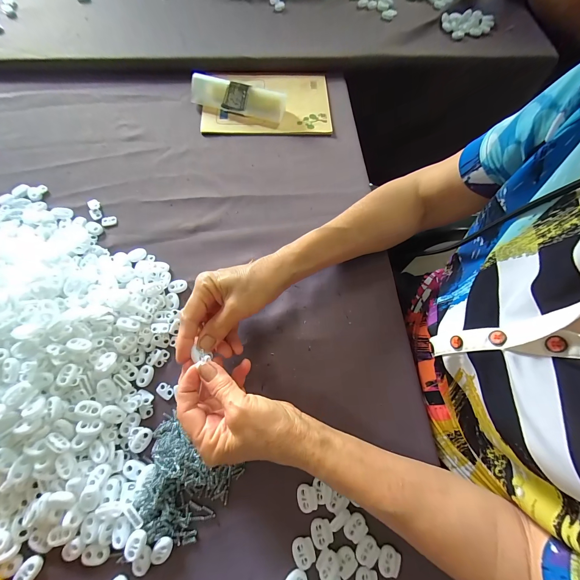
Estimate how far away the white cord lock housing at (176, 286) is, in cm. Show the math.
Edges: (167, 286), (187, 286)
Actual size ≈ 2.4 cm
Size in pixels = 187 - 167 = 20 px
Focal length ≈ 260 px
Depth = focal length * actual size / size in pixels = 260 * 2.4 / 20 = 31.2 cm
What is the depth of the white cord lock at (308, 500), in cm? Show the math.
Edges: (306, 483), (306, 513)
Actual size ≈ 2.8 cm
Size in pixels = 513 - 483 = 30 px
Depth = focal length * actual size / size in pixels = 260 * 2.8 / 30 = 24.3 cm
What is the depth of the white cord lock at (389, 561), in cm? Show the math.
Edges: (388, 544), (388, 578)
Actual size ≈ 3.0 cm
Size in pixels = 578 - 544 = 34 px
Depth = focal length * actual size / size in pixels = 260 * 3.0 / 34 = 22.9 cm
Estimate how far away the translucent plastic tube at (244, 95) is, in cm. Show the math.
Edges: (190, 86), (285, 110)
Actual size ≈ 15.3 cm
Size in pixels = sqrt((285 - 190)^2 + (110 - 86)^2) = 98 px
Depth = focal length * actual size / size in pixels = 260 * 15.3 / 98 = 40.6 cm
